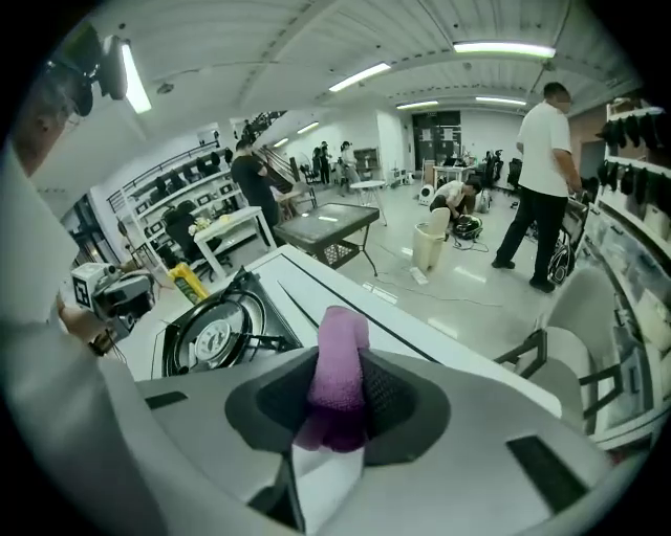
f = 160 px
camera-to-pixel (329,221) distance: 1.07 m
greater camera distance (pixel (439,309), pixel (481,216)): pixel (481,216)
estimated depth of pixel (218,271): 1.60 m
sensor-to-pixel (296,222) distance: 1.20 m
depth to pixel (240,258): 2.50 m
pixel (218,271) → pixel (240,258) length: 0.98 m
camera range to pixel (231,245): 2.69 m
